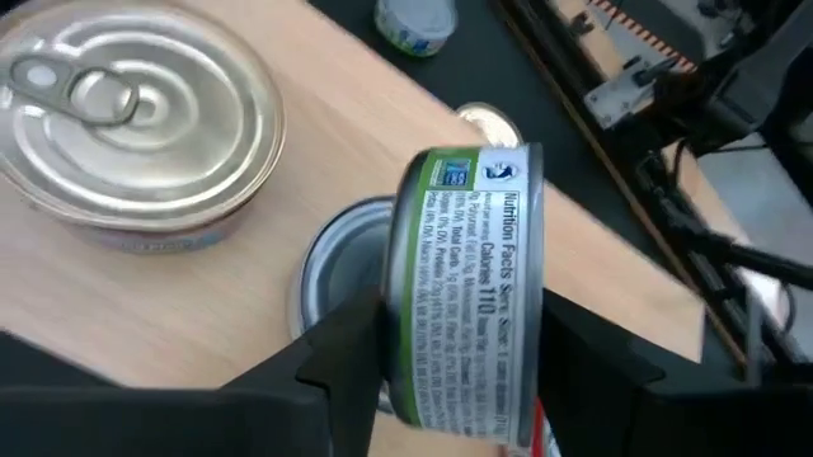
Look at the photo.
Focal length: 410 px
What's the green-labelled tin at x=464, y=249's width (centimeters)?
3.3
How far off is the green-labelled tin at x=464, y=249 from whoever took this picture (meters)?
0.087
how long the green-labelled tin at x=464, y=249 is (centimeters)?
6.9
